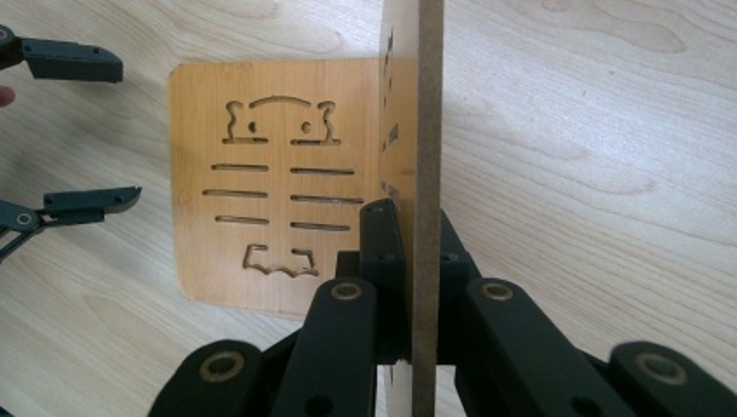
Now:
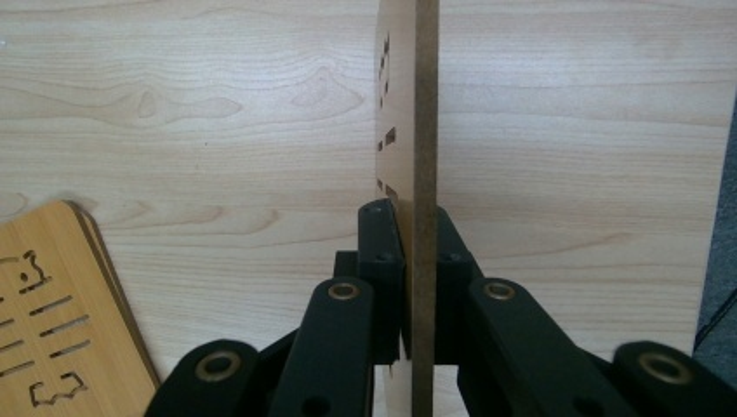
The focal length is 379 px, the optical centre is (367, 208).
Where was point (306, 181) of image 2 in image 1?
[714, 166]
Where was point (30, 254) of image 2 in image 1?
[327, 106]
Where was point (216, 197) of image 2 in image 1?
[587, 136]
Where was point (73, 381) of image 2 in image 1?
[305, 261]
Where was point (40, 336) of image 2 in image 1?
[291, 198]
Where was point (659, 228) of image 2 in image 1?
out of view
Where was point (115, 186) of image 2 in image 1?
[465, 73]
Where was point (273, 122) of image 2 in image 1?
[715, 83]
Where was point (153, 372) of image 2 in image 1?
hidden
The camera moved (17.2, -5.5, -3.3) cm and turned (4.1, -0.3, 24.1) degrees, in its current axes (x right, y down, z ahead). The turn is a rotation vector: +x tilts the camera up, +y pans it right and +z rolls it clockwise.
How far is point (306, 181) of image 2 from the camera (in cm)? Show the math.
In image 1: (714, 166)
Lens distortion: small
Without the rotation = (714, 166) rotated by (-4.1, 0.3, -24.1) degrees = (670, 56)
Disparity in x = 670 − 306 = 364 px
Pixels from centre = 670 − 367 = 303 px
Depth = (focal length × move right − pixels from centre × move ahead) ÷ disparity = (379 × 17.2 − 303 × (-3.3)) ÷ 364 = (6518.8 − (-999.9)) ÷ 364 = 7518.7 ÷ 364 = 20.7 cm
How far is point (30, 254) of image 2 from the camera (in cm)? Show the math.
In image 1: (327, 106)
Lens distortion: small
Without the rotation = (327, 106) rotated by (-4.1, 0.3, -24.1) degrees = (298, 158)
Disparity in x = 298 − 30 = 268 px
Pixels from centre = 298 − 367 = -69 px
Depth = (focal length × move right − pixels from centre × move ahead) ÷ disparity = (379 × 17.2 − (-69) × (-3.3)) ÷ 268 = (6518.8 − 227.7) ÷ 268 = 6291.1 ÷ 268 = 23.5 cm
